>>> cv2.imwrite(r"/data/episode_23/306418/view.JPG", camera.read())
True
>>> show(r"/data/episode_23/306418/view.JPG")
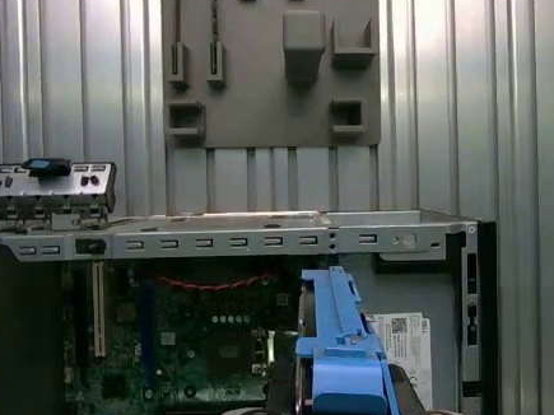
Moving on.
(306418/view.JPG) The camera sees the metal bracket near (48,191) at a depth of 0.366 meters.
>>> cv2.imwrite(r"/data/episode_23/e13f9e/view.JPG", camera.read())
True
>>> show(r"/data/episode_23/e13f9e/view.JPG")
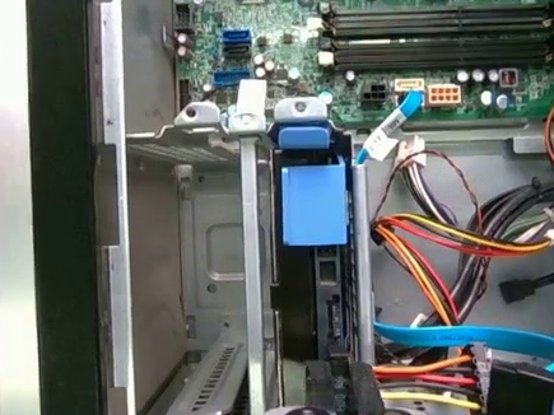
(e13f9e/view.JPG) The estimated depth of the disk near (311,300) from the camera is 0.173 meters.
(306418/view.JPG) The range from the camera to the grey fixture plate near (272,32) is 0.479 meters.
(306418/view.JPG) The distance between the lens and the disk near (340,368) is 0.122 meters.
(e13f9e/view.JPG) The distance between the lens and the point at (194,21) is 0.309 meters.
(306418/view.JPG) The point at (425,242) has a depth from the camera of 0.317 meters.
